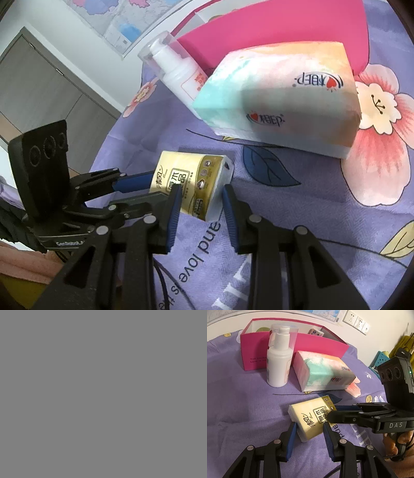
1. Quick check: how far is the white pump bottle located at [278, 367] from the spot at [248, 374]? Give it in m. Reply in plain English.
Just about 0.094 m.
2. Quick one: the small yellow tissue pack located at [309, 415] or the open pink box located at [309, 340], which is farther out from the camera? Reply in plain English.
The open pink box is deeper.
3. Work out how far the small yellow tissue pack located at [309, 415] is from the open pink box located at [309, 340]. Give it in m. Reply in plain English.
approx 0.161 m
4. The purple floral cloth located at [235, 400] closer than 0.05 m to the lens?
No
5. From this vantage point, how far off is the white pump bottle located at [278, 367]? Give it in m. Reply in plain English.
Around 0.141 m.
6. At what distance from the camera does the spot at [355, 398] appear? Give it in m. Reply in plain English.
The camera is 0.231 m from the spot at [355, 398].
7. Let me know the depth of the large pastel tissue pack located at [324, 374]. Give it in m. Reply in plain English.
Estimated at 0.161 m.
8. Work out how far the spot at [313, 408] is from the camera's viewpoint. Give it in m. Reply in plain English.
It's about 0.133 m away.
